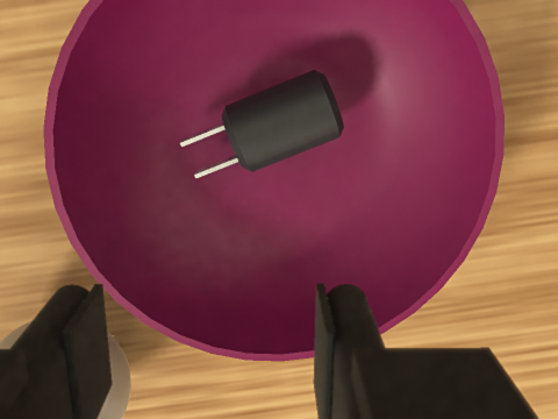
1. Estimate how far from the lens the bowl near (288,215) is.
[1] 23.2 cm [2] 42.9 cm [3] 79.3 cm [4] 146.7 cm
1
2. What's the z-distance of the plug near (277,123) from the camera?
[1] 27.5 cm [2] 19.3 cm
2
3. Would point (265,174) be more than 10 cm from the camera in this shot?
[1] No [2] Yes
2
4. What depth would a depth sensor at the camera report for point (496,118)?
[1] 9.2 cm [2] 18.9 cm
2
